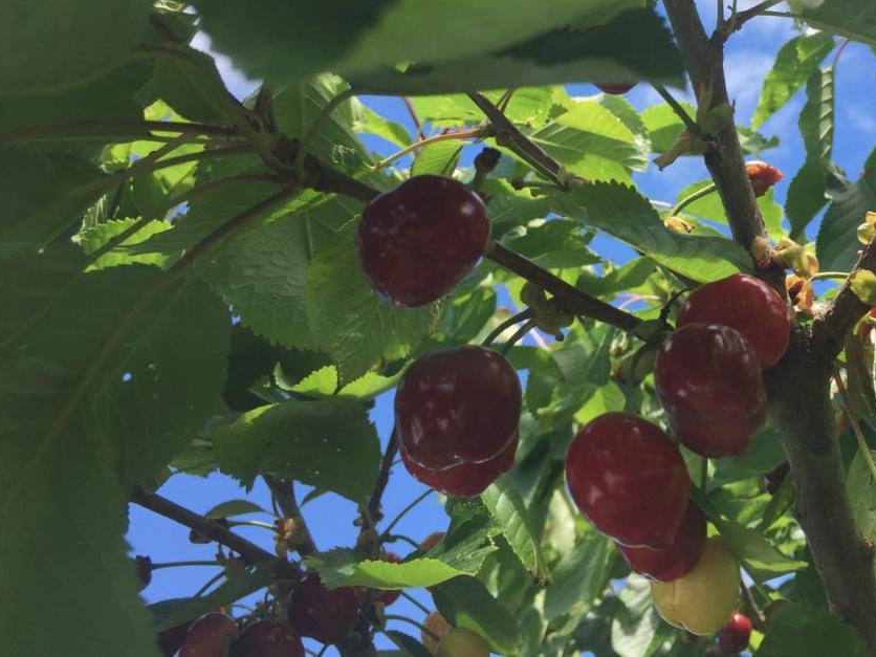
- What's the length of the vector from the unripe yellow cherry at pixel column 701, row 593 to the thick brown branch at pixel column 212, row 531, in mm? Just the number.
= 195
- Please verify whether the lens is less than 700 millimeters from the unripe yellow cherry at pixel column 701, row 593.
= Yes.
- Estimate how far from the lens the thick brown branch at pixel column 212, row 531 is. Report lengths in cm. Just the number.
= 41.1
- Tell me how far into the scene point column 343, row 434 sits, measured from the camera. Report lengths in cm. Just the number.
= 35.7
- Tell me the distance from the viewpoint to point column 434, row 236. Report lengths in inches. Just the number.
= 9.5
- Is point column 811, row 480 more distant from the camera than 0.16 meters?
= Yes.
